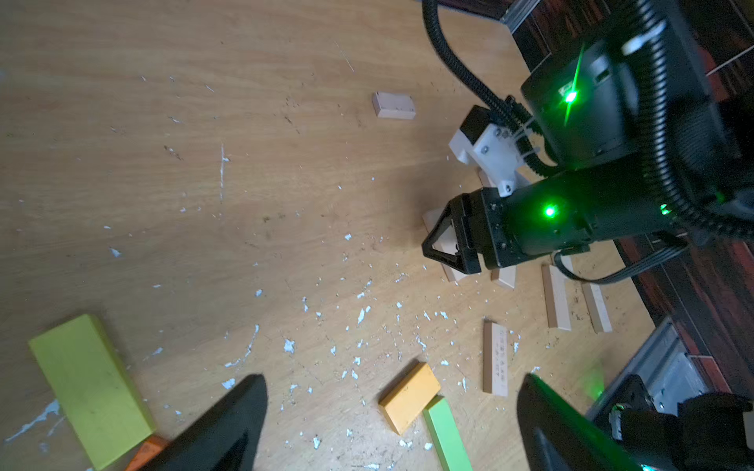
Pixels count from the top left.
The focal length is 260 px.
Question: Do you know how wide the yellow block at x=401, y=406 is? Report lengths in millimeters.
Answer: 32 millimeters.

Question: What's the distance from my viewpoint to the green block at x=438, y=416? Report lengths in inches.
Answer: 10.5 inches.

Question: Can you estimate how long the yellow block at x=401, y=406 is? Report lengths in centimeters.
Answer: 6.1 centimeters.

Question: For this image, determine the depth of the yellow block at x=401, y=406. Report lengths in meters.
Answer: 0.252 meters.

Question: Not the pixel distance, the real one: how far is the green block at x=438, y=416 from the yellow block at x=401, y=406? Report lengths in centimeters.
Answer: 4.4 centimeters.

